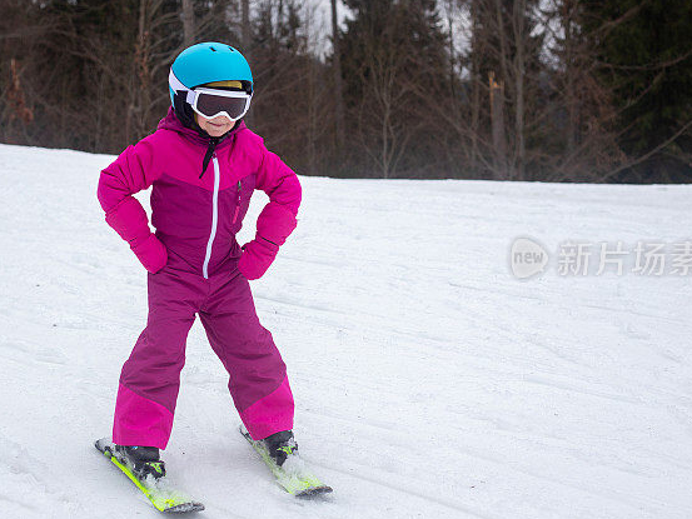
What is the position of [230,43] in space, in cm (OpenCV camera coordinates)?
(-355, -667, 2344)

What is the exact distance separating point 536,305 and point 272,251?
2.70m

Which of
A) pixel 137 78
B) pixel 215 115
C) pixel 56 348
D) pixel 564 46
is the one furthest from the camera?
pixel 137 78

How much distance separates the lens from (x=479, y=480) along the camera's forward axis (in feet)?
9.82

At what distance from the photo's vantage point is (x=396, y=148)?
3010 centimetres

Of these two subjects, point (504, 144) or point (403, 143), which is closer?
point (504, 144)

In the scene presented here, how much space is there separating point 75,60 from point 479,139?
1406cm

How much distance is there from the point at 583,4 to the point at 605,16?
240 cm

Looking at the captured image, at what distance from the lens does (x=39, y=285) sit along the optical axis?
16.9 ft

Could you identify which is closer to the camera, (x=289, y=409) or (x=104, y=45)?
(x=289, y=409)

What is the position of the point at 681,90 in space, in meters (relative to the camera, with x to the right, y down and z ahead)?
(9.76, -4.94, 23.26)

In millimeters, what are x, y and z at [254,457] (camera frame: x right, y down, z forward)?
(-379, 819, 3163)

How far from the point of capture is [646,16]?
2353 cm

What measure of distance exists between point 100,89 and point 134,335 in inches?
858

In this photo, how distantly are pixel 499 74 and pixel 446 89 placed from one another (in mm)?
3470

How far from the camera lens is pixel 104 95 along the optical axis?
975 inches

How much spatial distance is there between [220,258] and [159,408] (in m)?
0.62

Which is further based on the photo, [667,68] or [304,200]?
[667,68]

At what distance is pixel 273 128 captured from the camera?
26.5 m

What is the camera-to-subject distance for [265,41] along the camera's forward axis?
2659cm

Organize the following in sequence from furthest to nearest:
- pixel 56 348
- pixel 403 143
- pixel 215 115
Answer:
pixel 403 143 > pixel 56 348 > pixel 215 115

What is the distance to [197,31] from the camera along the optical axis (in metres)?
17.7

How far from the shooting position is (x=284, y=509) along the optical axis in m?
2.74
